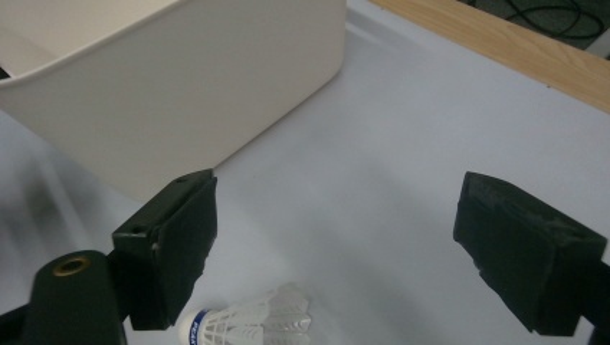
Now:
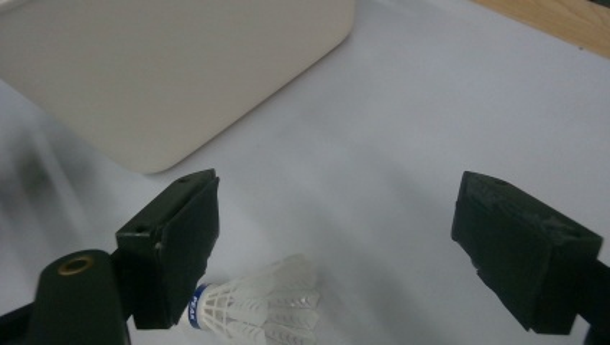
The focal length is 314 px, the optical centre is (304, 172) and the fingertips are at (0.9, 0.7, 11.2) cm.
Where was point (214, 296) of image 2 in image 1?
[213, 322]
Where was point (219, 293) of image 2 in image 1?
[218, 319]
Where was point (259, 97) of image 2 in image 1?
[258, 128]
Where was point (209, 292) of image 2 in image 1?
[209, 318]
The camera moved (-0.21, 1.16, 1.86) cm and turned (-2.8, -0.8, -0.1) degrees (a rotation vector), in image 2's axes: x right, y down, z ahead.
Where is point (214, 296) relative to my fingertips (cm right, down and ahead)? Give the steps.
In image 1: (213, 322)
Lens distortion: small
Corrected for the turn = (213, 322) rotated by (2.8, 0.8, 0.1) degrees = (219, 303)
Disparity in y = 303 − 296 = 7 px, too small to triangulate
Depth ≈ 17.2 cm
Right of the camera = (x − centre x) × depth / focal length = (214 − 304) × 17.2 / 314 = -4.9 cm
Down from the camera = (y − centre y) × depth / focal length = (296 − 172) × 17.2 / 314 = 6.8 cm
Offset = (right, down, depth) − fingertips = (-4.9, 6.8, 17.2) − (0.9, 0.7, 11.2) = (-5.8, 6.1, 6.0) cm
Between the fingers? no
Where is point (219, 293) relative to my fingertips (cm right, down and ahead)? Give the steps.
In image 1: (218, 319)
Lens distortion: small
Corrected for the turn = (218, 319) rotated by (2.8, 0.8, 0.1) degrees = (224, 300)
Disparity in y = 300 − 293 = 7 px, too small to triangulate
Depth ≈ 17.2 cm
Right of the camera = (x − centre x) × depth / focal length = (219 − 304) × 17.2 / 314 = -4.7 cm
Down from the camera = (y − centre y) × depth / focal length = (293 − 172) × 17.2 / 314 = 6.6 cm
Offset = (right, down, depth) − fingertips = (-4.7, 6.6, 17.2) − (0.9, 0.7, 11.2) = (-5.6, 5.9, 6.0) cm
Between the fingers? no
